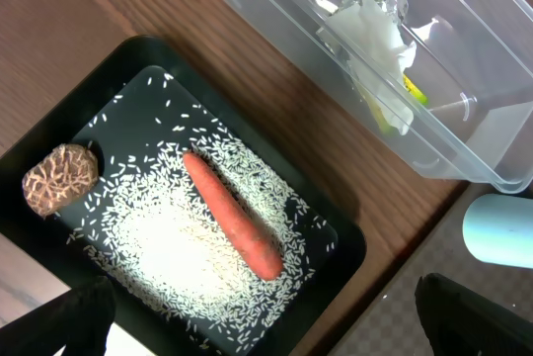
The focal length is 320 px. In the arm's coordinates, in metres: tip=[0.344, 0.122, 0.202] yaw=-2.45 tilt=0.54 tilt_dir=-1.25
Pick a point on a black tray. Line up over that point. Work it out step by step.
Black tray: pixel (38, 235)
Going straight down, the gripper lands at: (218, 225)
Gap right in the image ≈ -0.149 m
Gap up in the image ≈ -0.009 m
Image right, in the arm's axes = (cos(yaw), sin(yaw)) = (cos(-2.45), sin(-2.45)) = (-0.770, -0.638)
Image up, in the arm's axes = (-sin(yaw), cos(yaw)) = (0.638, -0.770)
Move = gap right · image right + gap up · image up = -0.149 · (-0.770, -0.638) + (-0.009) · (0.638, -0.770) = (0.109, 0.102) m
Goal = tip + move = (0.344, 0.122) + (0.109, 0.102) = (0.453, 0.224) m
Length of the move = √(0.109² + 0.102²) = 0.149 m
Lined up before the move (within 0.02 m)? 0.149 ≥ 0.02, so no
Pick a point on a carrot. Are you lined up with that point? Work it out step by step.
Carrot: pixel (255, 247)
Going straight down, the gripper lands at: (218, 225)
Gap right in the image ≈ 0.030 m
Gap up in the image ≈ -0.018 m
Image right, in the arm's axes = (cos(yaw), sin(yaw)) = (cos(-2.45), sin(-2.45)) = (-0.770, -0.638)
Image up, in the arm's axes = (-sin(yaw), cos(yaw)) = (0.638, -0.770)
Move = gap right · image right + gap up · image up = 0.030 · (-0.770, -0.638) + (-0.018) · (0.638, -0.770) = (-0.035, -0.005) m
Goal = tip + move = (0.344, 0.122) + (-0.035, -0.005) = (0.309, 0.117) m
Length of the move = √((-0.035)² + (-0.005)²) = 0.035 m
Lined up (within 0.02 m)? 0.035 ≥ 0.02, so no
